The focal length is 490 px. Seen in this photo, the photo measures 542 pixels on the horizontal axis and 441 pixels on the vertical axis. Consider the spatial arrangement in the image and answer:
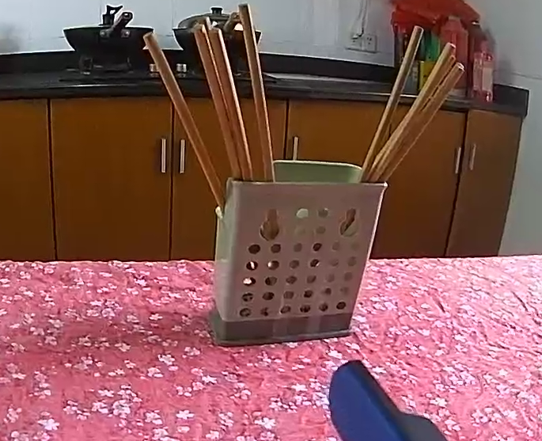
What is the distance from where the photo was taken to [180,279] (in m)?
0.50

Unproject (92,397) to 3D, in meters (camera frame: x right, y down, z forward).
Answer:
(-0.120, 0.125, 0.308)

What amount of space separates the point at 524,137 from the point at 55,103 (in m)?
1.90

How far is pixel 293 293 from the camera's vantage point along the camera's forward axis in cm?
40.3

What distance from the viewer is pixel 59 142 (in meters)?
1.34

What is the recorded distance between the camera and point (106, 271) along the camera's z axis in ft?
1.62

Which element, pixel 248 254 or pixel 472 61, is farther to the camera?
pixel 472 61

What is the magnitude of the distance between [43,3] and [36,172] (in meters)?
0.81

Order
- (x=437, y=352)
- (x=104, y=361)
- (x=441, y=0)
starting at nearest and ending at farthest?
(x=104, y=361), (x=437, y=352), (x=441, y=0)

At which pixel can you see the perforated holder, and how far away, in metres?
(297, 255), 0.389 metres

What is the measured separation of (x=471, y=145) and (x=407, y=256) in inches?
20.67

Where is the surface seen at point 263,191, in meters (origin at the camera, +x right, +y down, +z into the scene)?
(-0.006, -0.021, 0.355)

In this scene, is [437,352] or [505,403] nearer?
[505,403]

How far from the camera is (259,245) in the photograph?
1.227 feet

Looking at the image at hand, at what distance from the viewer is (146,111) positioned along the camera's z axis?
140.9 cm

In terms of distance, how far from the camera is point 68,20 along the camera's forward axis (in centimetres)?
171.2

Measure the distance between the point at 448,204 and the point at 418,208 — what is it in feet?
0.52

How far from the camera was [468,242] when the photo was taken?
2041mm
